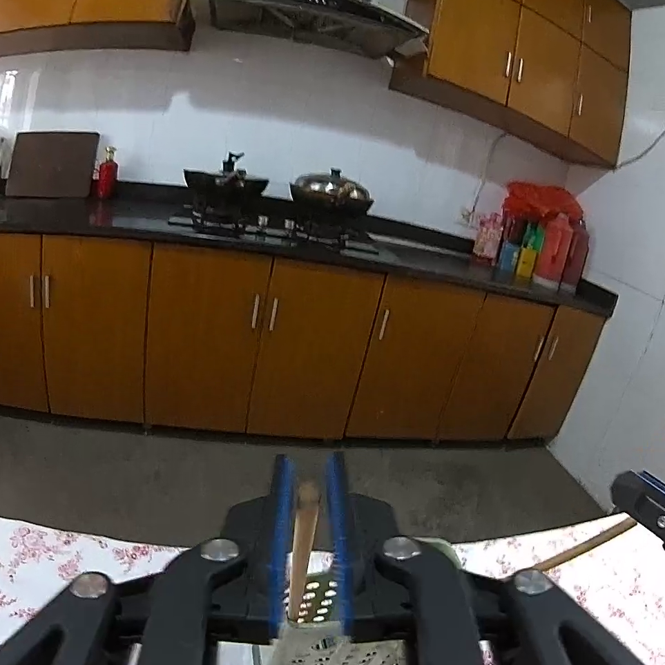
**What's the real length of the pot seen at 332,193, longest dimension? Roughly is fine. Tell me briefly.**
Somewhere around 0.3m.

